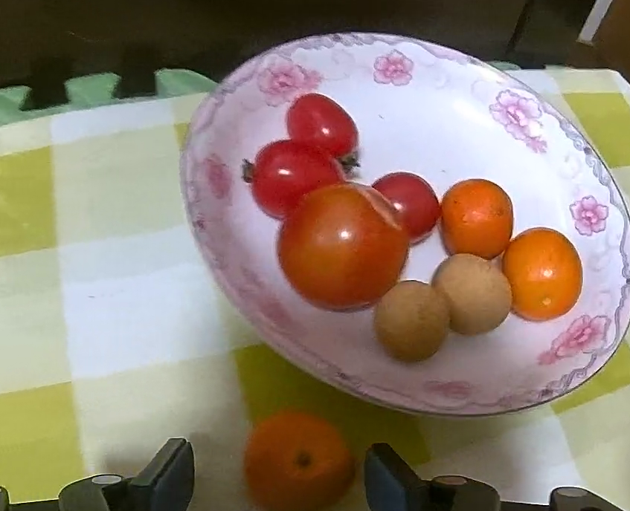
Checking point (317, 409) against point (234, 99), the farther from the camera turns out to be point (234, 99).
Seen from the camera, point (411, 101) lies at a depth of 26 cm.
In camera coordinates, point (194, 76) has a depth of 27 cm.
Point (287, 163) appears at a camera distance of 20 cm.
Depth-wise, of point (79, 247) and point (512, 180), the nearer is point (79, 247).
